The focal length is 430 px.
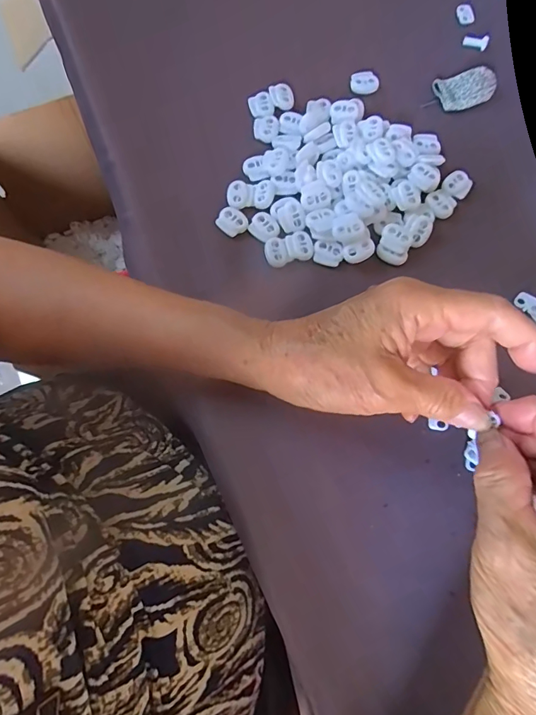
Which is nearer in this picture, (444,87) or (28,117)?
(444,87)

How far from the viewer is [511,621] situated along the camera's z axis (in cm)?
17.6

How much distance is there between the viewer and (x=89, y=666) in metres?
0.185

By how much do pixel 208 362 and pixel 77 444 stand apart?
11.0 centimetres

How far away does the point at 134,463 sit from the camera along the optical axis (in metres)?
0.279

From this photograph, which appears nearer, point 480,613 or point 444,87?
point 480,613

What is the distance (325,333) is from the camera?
209 mm

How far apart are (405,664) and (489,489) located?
0.413 ft

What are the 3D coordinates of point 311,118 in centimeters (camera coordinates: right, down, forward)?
(3.3, -18.1, 32.7)

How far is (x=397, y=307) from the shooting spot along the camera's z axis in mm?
205

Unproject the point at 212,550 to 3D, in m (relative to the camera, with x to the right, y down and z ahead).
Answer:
(-0.035, 0.121, 0.270)

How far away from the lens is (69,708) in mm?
171

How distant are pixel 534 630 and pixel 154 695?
0.592 feet

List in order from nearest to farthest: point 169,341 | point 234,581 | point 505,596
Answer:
point 505,596, point 169,341, point 234,581

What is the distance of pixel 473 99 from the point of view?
0.343 meters

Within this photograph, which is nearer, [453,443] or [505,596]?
[505,596]

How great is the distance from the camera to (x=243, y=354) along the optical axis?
21.7cm

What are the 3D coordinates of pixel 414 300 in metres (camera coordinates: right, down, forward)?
(0.069, -0.027, 0.204)

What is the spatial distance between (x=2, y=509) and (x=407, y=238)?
0.282 metres

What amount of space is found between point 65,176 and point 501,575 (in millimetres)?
767

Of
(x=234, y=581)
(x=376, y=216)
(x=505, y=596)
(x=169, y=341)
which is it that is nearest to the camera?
(x=505, y=596)

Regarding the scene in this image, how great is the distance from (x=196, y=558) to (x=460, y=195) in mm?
313

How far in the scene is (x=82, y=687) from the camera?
6.92 inches
